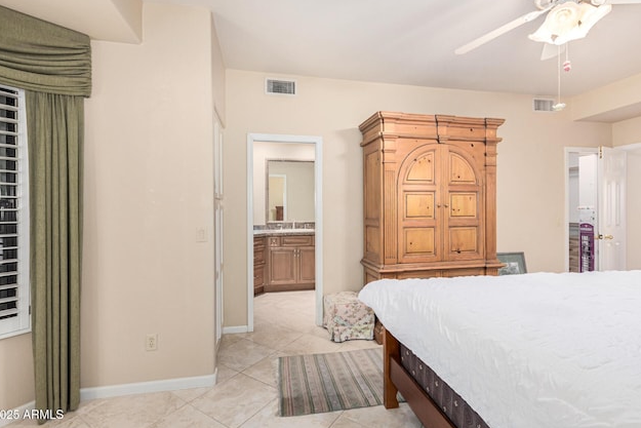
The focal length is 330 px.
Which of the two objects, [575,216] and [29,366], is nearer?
[29,366]

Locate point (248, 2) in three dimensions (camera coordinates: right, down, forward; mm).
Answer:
(-520, -1526, 2376)

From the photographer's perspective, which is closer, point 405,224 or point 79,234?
point 79,234

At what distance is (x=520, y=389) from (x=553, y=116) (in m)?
4.60

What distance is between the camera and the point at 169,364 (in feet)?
7.89

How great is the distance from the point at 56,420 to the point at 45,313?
675 millimetres

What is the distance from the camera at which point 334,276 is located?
3756mm

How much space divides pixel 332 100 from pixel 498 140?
1.85 m

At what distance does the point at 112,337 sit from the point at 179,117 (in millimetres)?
1654

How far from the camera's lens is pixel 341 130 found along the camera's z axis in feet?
12.4

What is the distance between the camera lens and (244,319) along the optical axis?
3.55 metres

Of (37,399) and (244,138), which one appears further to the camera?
(244,138)

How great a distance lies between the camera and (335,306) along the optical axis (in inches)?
131

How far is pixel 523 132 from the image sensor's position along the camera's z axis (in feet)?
14.1

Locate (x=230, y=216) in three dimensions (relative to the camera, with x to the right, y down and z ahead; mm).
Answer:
(-961, 23, 3489)

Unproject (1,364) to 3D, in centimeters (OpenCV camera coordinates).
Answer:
(-197, 93, 202)

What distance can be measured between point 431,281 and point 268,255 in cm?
346

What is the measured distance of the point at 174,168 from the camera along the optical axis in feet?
7.94

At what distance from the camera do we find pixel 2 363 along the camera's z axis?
2.02m

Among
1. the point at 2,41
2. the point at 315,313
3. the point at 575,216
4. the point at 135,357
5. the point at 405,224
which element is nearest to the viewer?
the point at 2,41

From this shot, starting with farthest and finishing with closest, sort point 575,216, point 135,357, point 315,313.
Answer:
point 575,216
point 315,313
point 135,357

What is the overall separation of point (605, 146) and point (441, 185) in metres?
2.97

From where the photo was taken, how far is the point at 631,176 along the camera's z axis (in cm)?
448
